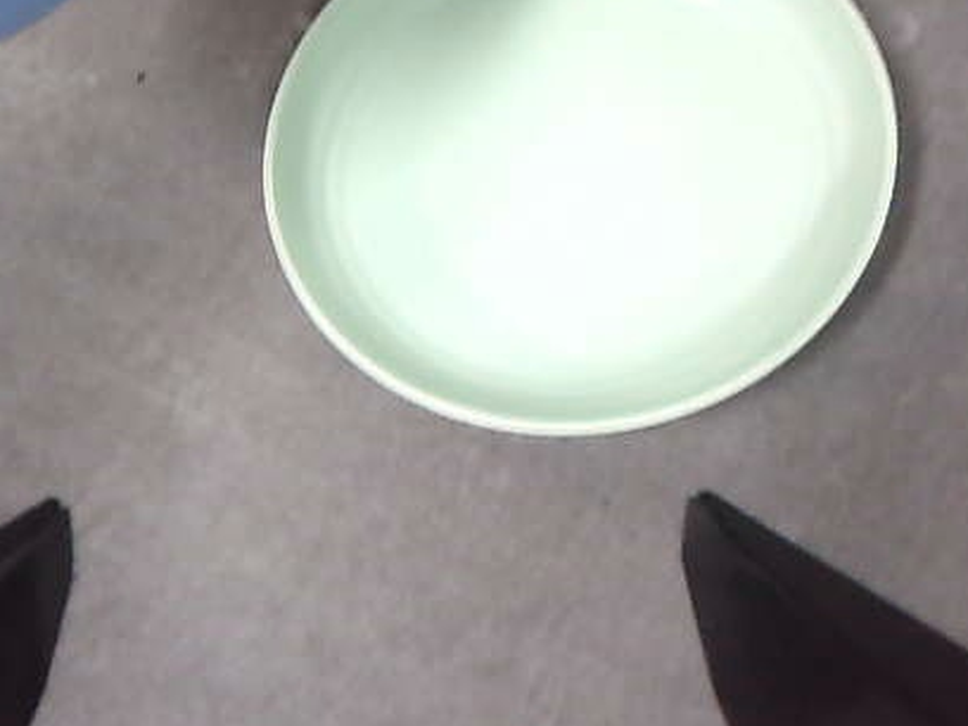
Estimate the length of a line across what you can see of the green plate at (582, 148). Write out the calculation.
Real size ≈ 19.7 cm
Edges: (266, 157), (895, 157)
Size in pixels = 895 − 266 = 629 px
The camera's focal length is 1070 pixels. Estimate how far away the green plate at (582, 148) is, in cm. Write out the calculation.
Distance = focal length × real size / size in pixels = 1070 × 19.7 / 629 = 33.5 cm
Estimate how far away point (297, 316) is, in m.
0.369
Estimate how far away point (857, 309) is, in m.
0.330
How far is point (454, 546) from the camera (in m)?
0.330
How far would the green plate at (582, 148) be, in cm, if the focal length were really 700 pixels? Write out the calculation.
Distance = focal length × real size / size in pixels = 700 × 19.7 / 629 = 21.9 cm
